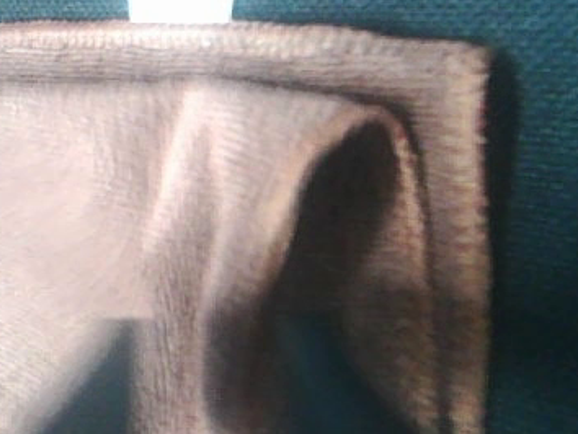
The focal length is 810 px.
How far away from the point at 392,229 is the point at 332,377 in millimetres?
34

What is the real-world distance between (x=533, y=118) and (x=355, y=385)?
55mm

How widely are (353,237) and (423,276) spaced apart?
0.012 m

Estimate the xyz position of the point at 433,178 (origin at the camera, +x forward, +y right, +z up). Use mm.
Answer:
(126, 22, 6)

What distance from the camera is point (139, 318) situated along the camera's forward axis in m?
0.136

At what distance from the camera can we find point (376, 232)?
0.126 meters

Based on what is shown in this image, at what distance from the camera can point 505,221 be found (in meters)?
0.128

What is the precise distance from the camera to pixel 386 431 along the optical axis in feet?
0.286

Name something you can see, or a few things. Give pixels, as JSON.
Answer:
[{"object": "towel", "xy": [15, 224]}]

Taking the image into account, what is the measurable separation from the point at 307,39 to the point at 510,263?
4.7 cm

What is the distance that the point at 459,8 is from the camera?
131 millimetres

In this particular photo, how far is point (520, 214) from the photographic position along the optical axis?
0.129m

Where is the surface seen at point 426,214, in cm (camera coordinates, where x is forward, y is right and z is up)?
(12.6, 2.1, 0.0)

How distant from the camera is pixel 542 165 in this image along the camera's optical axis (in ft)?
0.421

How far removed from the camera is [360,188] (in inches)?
4.89
